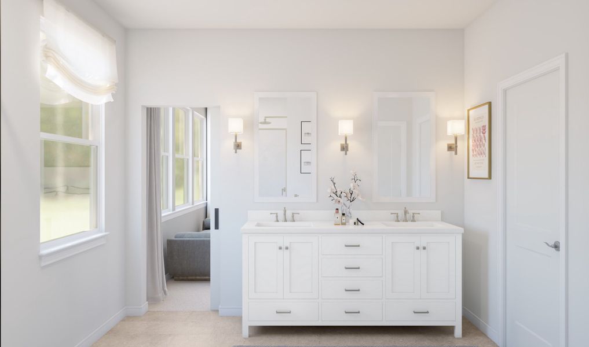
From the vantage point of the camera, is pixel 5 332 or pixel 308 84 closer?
pixel 5 332

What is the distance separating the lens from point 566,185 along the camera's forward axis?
7.49 ft

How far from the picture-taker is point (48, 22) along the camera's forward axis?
2457 millimetres

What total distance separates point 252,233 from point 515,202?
2129 mm

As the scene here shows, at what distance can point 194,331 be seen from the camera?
329cm

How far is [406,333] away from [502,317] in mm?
785

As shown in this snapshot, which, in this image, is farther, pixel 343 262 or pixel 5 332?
pixel 343 262

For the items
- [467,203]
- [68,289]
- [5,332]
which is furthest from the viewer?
[467,203]

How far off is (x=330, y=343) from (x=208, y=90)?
262 centimetres

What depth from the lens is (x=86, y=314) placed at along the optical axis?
2939 millimetres

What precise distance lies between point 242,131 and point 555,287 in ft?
9.01

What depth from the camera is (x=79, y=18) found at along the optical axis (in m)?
2.79

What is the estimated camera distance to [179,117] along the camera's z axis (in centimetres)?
584

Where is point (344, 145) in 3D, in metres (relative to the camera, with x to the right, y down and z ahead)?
(0.49, -0.28, 3.62)

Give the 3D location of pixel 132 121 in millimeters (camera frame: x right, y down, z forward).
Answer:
(-1626, -525, 3689)

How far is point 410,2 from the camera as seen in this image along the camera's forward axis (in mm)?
3117

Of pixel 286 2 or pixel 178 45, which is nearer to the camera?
pixel 286 2

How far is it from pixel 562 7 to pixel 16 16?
11.1ft

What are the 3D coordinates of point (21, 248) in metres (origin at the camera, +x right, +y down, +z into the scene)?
(-1.66, 0.45, 2.23)

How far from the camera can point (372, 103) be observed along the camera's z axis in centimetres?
369

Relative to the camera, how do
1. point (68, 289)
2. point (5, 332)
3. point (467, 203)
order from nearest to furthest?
1. point (5, 332)
2. point (68, 289)
3. point (467, 203)

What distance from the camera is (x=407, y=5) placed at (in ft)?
10.4

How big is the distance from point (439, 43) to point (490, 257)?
2.12 metres
